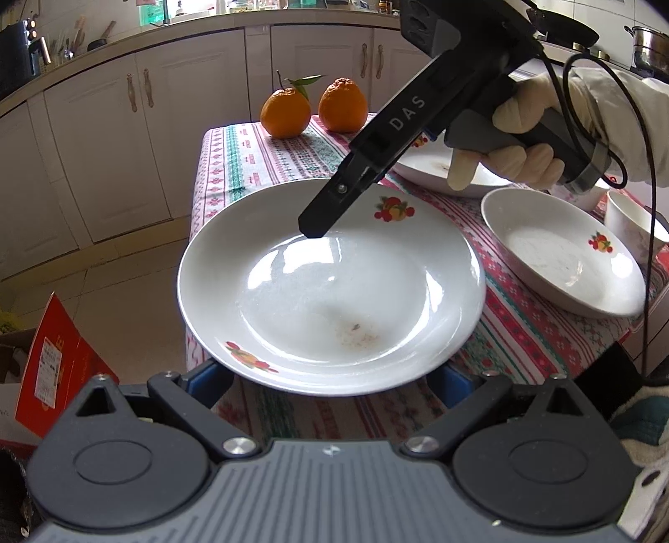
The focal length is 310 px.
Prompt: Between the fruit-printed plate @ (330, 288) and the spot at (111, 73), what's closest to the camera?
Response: The fruit-printed plate @ (330, 288)

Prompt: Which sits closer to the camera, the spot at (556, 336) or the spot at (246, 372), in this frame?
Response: The spot at (246, 372)

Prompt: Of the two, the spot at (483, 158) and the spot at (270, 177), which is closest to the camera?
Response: The spot at (483, 158)

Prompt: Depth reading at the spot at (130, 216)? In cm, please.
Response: 101.6 centimetres

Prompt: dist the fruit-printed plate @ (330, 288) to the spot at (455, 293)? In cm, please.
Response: 7.3 centimetres

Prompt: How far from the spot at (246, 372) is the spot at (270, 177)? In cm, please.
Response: 27.4 centimetres

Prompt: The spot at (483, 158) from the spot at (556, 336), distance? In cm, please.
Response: 13.4 centimetres

